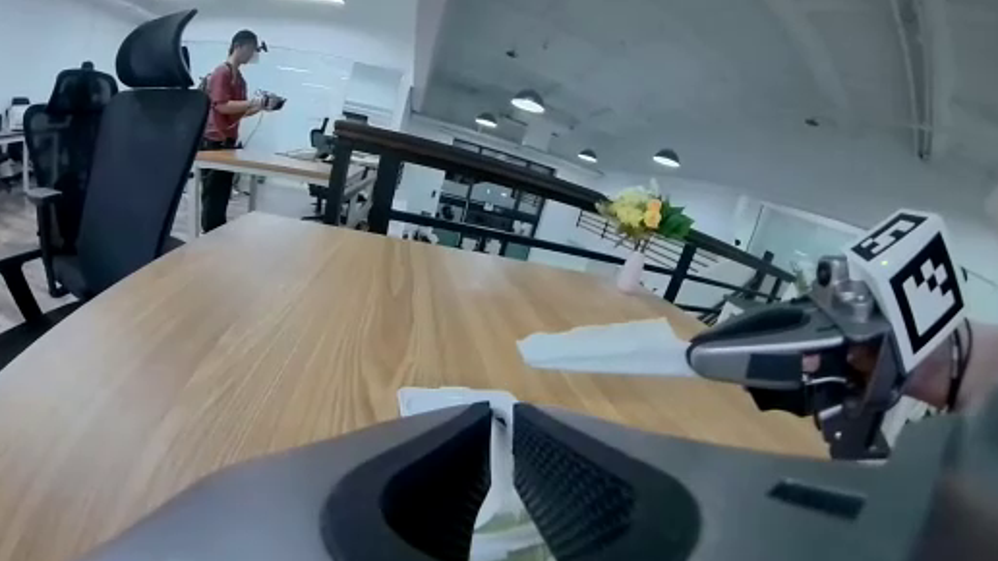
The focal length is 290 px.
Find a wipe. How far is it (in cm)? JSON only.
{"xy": [606, 345], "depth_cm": 19.7}
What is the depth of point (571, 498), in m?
0.067
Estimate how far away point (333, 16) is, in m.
3.442
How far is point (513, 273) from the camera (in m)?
0.698
